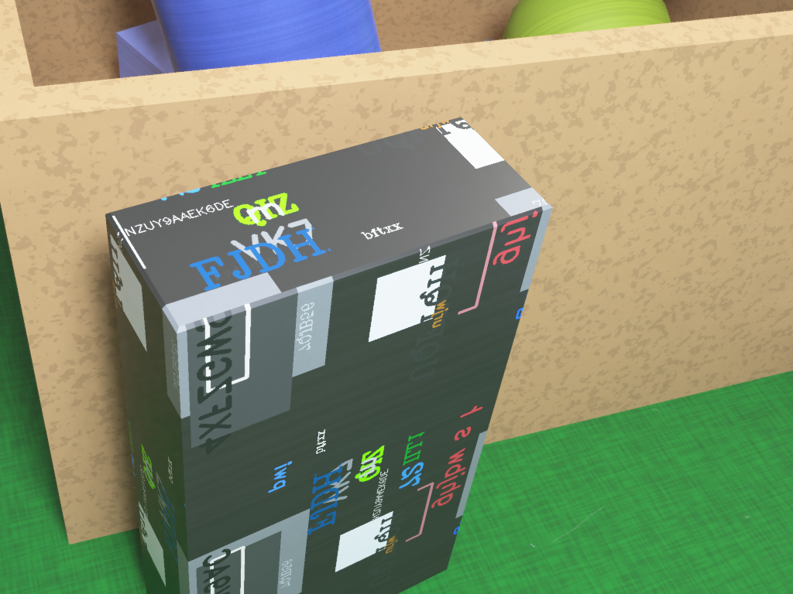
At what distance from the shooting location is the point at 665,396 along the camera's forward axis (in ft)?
1.357

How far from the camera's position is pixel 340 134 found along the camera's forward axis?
258 millimetres

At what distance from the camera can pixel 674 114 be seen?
297 mm

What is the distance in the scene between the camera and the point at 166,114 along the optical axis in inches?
9.30

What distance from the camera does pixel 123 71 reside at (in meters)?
0.489

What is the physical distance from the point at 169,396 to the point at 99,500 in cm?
12.9

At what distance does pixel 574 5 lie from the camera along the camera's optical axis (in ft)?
1.562

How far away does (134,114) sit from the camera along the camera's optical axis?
0.233 meters

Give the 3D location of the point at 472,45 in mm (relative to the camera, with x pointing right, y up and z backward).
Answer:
(20, 65, -267)

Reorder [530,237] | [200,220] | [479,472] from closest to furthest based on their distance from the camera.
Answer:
[200,220]
[530,237]
[479,472]

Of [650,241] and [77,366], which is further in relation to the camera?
[650,241]

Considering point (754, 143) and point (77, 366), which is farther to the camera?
point (754, 143)

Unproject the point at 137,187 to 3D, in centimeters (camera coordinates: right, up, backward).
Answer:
(-6.2, 2.6, -24.8)

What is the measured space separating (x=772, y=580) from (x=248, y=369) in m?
0.235

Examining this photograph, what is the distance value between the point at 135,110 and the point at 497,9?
1.374ft

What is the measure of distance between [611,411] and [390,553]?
0.425 ft

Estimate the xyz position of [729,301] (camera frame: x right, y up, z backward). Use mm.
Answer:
(123, -2, -380)

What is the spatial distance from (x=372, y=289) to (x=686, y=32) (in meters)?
0.128

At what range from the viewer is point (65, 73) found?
0.521 m

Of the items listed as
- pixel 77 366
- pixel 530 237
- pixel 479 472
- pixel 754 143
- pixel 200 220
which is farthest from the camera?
pixel 479 472

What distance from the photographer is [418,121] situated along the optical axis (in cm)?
26.5
